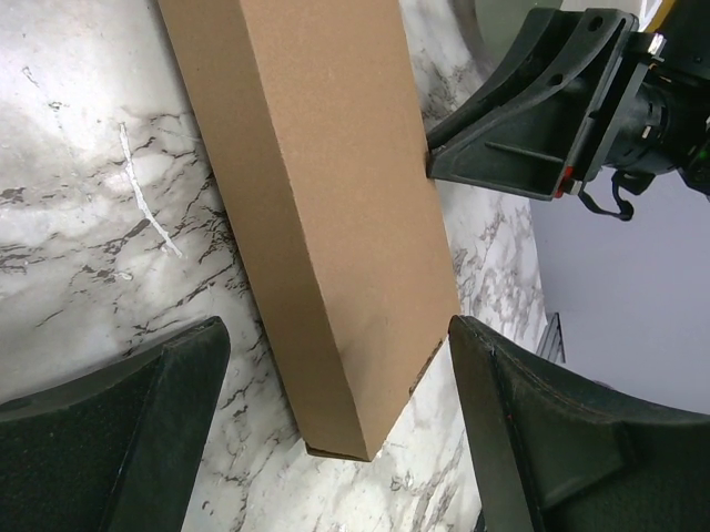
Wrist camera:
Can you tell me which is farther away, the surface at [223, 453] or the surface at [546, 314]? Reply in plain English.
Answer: That would be the surface at [546, 314].
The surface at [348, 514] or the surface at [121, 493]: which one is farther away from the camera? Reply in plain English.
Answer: the surface at [348, 514]
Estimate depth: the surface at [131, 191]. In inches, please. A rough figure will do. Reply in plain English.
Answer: Approximately 5 inches.
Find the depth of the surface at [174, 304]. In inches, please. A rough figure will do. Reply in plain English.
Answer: Its depth is about 5 inches.
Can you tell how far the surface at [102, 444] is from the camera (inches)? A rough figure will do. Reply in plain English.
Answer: It's 3 inches away.
